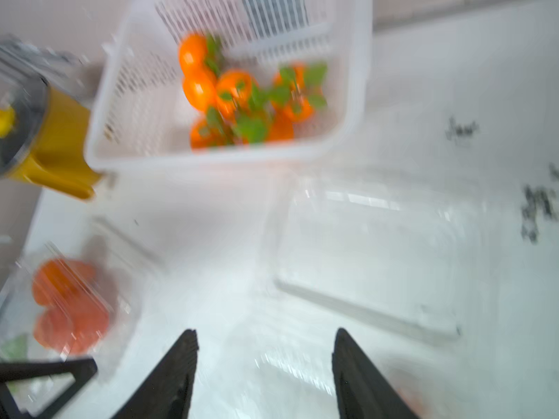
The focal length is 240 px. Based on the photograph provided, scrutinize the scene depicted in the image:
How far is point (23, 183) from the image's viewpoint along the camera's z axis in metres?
0.516

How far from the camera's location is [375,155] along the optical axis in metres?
0.284

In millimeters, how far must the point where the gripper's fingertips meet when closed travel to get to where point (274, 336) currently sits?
198

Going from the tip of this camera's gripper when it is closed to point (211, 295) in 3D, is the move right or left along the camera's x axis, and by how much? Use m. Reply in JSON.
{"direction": "left", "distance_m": 0.086}

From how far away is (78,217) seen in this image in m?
0.439

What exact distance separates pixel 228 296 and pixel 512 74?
390 millimetres

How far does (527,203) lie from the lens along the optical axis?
23.1cm

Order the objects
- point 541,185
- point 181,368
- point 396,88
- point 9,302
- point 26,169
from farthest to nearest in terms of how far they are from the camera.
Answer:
point 9,302, point 26,169, point 396,88, point 541,185, point 181,368

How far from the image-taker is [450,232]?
24.4 cm

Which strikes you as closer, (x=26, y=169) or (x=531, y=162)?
(x=531, y=162)

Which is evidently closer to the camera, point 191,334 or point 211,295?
point 191,334

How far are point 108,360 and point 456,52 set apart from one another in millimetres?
600

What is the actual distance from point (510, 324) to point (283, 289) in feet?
0.667

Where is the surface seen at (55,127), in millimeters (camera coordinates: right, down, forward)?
(-350, -119, 342)

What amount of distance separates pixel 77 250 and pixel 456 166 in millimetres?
596

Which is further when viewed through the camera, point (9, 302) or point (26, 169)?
point (9, 302)

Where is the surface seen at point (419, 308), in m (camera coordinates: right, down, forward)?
(0.134, 0.089, 0.238)

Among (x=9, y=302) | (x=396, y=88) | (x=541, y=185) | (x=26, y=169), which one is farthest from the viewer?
(x=9, y=302)

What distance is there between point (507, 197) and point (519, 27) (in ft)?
0.589

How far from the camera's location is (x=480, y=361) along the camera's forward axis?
0.216 meters

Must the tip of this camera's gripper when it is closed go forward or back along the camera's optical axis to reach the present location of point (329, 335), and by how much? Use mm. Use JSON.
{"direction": "forward", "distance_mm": 161}

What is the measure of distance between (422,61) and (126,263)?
19.56 inches

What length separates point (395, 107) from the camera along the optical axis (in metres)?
0.290

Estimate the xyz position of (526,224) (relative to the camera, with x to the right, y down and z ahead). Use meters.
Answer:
(0.221, 0.012, 0.228)

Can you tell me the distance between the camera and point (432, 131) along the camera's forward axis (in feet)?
0.889

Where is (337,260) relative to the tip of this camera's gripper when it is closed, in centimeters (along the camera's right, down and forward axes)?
(7.0, 0.3, 17.5)

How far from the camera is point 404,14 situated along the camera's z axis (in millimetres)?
328
